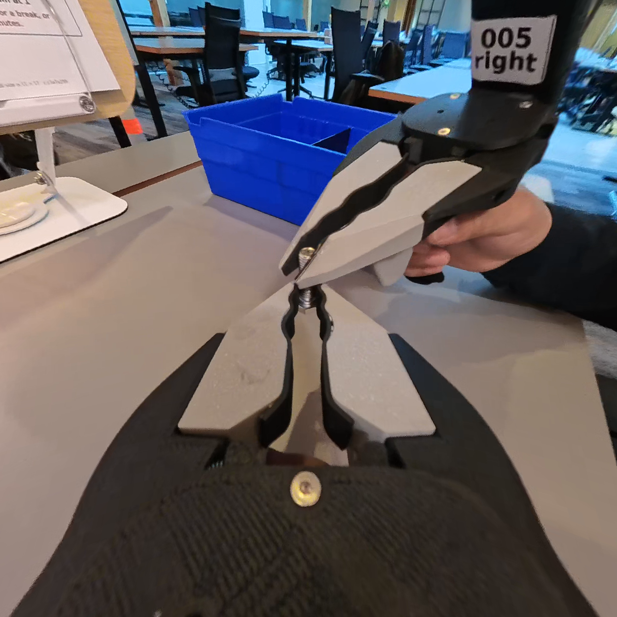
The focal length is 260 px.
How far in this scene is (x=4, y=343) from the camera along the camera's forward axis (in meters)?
0.21

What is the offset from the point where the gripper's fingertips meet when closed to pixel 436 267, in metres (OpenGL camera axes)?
(0.100, 0.017, -0.049)

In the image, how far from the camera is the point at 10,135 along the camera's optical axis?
1430 mm

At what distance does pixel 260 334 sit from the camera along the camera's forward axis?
9.4 cm

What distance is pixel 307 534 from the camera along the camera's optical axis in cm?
4.4

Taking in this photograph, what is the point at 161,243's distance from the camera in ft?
1.01

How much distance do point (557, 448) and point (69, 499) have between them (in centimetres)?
30.4

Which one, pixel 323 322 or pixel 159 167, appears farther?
pixel 159 167

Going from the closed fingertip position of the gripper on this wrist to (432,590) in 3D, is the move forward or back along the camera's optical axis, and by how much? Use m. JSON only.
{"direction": "back", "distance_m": 0.114}

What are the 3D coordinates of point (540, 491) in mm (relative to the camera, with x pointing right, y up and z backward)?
(143, -112, -159)

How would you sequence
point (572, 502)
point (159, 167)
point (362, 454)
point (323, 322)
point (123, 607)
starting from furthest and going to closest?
point (159, 167) > point (572, 502) > point (323, 322) > point (362, 454) > point (123, 607)

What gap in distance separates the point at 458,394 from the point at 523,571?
0.04 meters

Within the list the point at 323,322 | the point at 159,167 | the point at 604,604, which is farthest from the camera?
the point at 159,167

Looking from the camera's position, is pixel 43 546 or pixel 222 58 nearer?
pixel 43 546

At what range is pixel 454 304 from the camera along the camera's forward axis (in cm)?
26.5

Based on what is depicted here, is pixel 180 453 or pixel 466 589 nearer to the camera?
pixel 466 589

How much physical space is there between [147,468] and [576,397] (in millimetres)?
288

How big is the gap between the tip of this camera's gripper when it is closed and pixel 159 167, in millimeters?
461

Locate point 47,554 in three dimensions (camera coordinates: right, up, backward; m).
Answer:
(-0.130, -0.122, -0.129)

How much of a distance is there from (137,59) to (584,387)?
100.2 centimetres

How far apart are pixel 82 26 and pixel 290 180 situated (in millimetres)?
231

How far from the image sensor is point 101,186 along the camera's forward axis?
39.4cm

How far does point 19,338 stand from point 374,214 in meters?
0.29

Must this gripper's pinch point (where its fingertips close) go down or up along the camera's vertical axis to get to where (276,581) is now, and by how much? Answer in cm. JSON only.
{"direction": "down", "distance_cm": 5.6}

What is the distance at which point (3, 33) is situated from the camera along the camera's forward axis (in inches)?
8.16

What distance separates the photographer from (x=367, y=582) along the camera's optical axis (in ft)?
0.13

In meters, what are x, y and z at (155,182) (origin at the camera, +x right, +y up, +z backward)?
(-0.245, 0.202, -0.415)
